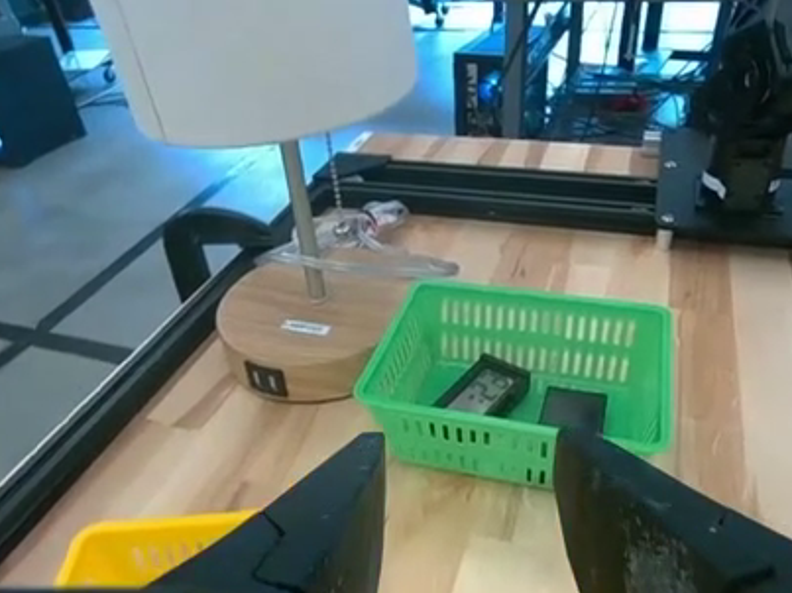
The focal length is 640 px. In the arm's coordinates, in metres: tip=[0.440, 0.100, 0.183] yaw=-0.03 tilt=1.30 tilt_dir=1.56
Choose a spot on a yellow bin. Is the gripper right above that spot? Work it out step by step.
Yellow bin: at (124, 552)
Where the gripper would land: below the image
Offset right in the image: about -0.148 m
Offset up in the image: about 0.092 m
Image right, in the arm's axes = (cos(yaw), sin(yaw)) = (cos(-0.03), sin(-0.03)) = (1.000, -0.030)
Image up, in the arm's axes = (-sin(yaw), cos(yaw)) = (0.030, 1.000)
Move = offset right * image right + offset up * image up = -0.148 * (1.000, -0.030) + 0.092 * (0.030, 1.000) = (-0.145, 0.096) m
Goal = tip + move = (0.440, 0.100) + (-0.145, 0.096) = (0.295, 0.196) m
Distance to move = sqrt((-0.145)^2 + 0.096^2) = 0.174 m
Lined up (within 0.02 m)? 0.174 >= 0.02, so no
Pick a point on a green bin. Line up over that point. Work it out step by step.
Green bin: at (592, 344)
Where the gripper would land: below the image
Offset right in the image: about 0.082 m
Offset up in the image: about 0.235 m
Image right, in the arm's axes = (cos(yaw), sin(yaw)) = (cos(-0.03), sin(-0.03)) = (1.000, -0.030)
Image up, in the arm's axes = (-sin(yaw), cos(yaw)) = (0.030, 1.000)
Move = offset right * image right + offset up * image up = 0.082 * (1.000, -0.030) + 0.235 * (0.030, 1.000) = (0.089, 0.233) m
Goal = tip + move = (0.440, 0.100) + (0.089, 0.233) = (0.529, 0.333) m
Distance to move = sqrt(0.089^2 + 0.233^2) = 0.249 m
Lined up already (within 0.02 m)? 0.249 >= 0.02, so no
